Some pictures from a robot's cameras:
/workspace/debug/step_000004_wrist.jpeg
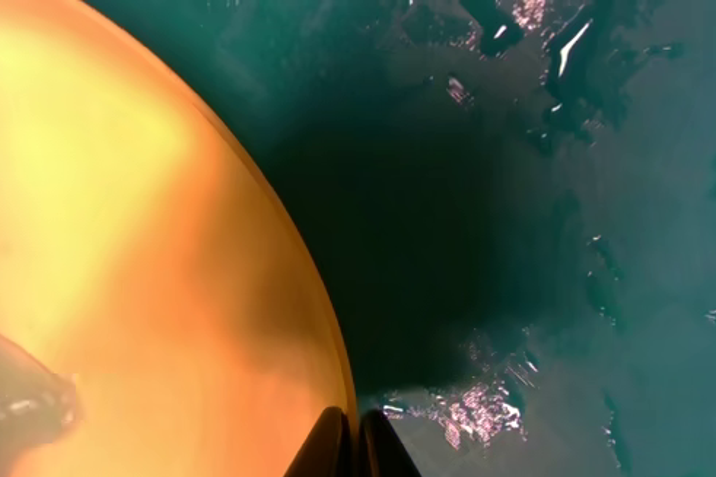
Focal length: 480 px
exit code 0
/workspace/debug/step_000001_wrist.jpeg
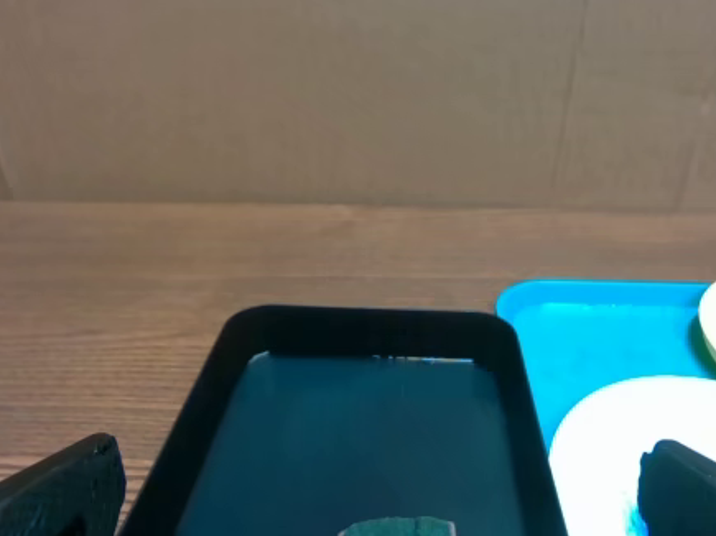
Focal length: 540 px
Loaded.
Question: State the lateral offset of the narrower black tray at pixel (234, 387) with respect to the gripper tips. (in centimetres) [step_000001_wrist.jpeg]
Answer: 9.6 centimeters left

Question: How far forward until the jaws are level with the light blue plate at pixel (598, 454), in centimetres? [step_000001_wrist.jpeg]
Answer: 14.6 centimeters

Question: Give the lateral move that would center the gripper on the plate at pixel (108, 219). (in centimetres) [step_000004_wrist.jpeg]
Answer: 5.4 centimeters left

